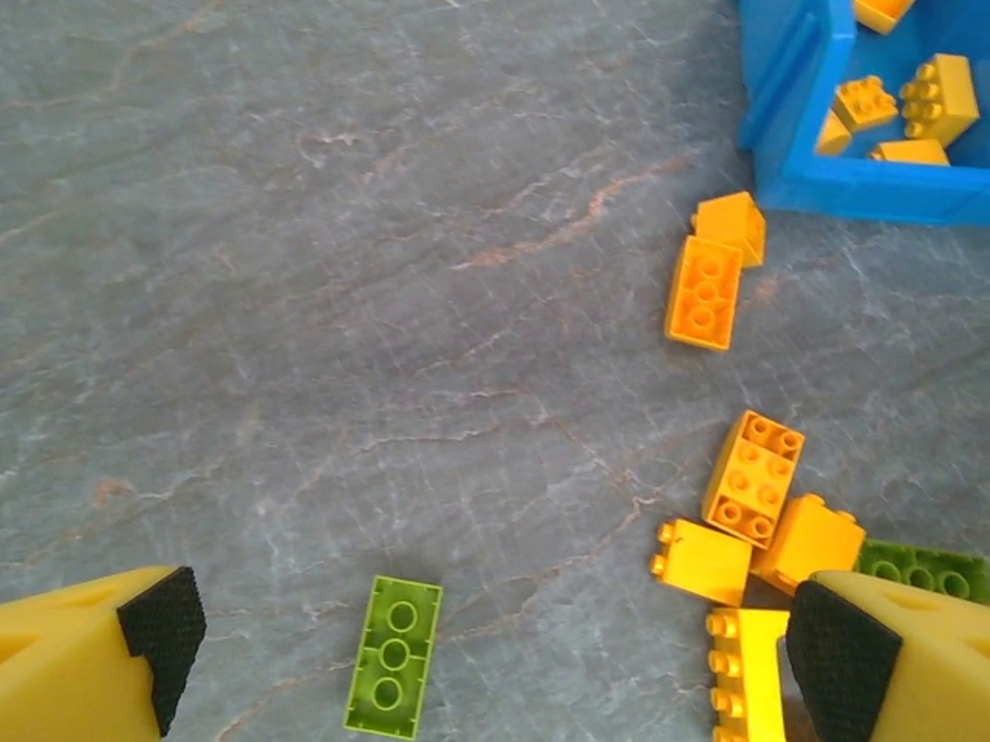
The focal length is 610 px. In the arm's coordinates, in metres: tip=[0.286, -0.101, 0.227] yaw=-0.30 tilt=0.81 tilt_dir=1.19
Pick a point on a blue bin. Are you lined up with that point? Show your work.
Blue bin: at (806, 47)
Where the gripper would land if lowered straight down: (463, 598)
Offset right in the picture ≈ 0.174 m
Offset up in the picture ≈ 0.266 m
Picture right, in the arm's axes = (cos(yaw), sin(yaw)) = (cos(-0.30), sin(-0.30)) = (0.955, -0.296)
Picture up, in the arm's axes = (-sin(yaw), cos(yaw)) = (0.296, 0.955)
Move = offset right * picture right + offset up * picture up = 0.174 * (0.955, -0.296) + 0.266 * (0.296, 0.955) = (0.245, 0.203) m
Target = tip + move = (0.286, -0.101) + (0.245, 0.203) = (0.531, 0.102) m
Length of the move = sqrt(0.245^2 + 0.203^2) = 0.318 m
Lined up (within 0.02 m)? 0.318 >= 0.02, so no
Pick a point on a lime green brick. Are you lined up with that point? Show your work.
Lime green brick: at (404, 609)
Where the gripper would land if lowered straight down: (463, 598)
Offset right in the picture ≈ -0.028 m
Offset up in the picture ≈ -0.004 m
Picture right, in the arm's axes = (cos(yaw), sin(yaw)) = (cos(-0.30), sin(-0.30)) = (0.955, -0.296)
Picture up, in the arm's axes = (-sin(yaw), cos(yaw)) = (0.296, 0.955)
Move = offset right * picture right + offset up * picture up = -0.028 * (0.955, -0.296) + (-0.004) * (0.296, 0.955) = (-0.028, 0.004) m
Target = tip + move = (0.286, -0.101) + (-0.028, 0.004) = (0.258, -0.097) m
Length of the move = sqrt((-0.028)^2 + 0.004^2) = 0.028 m
Lined up (within 0.02 m)? 0.028 >= 0.02, so no
